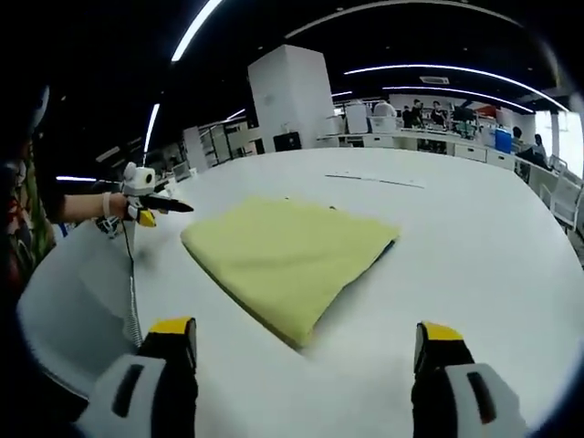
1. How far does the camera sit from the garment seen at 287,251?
9.8 in
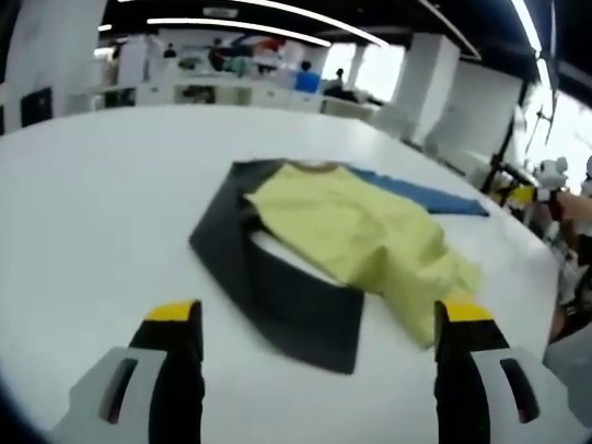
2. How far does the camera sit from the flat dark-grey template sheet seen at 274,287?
8.2 in
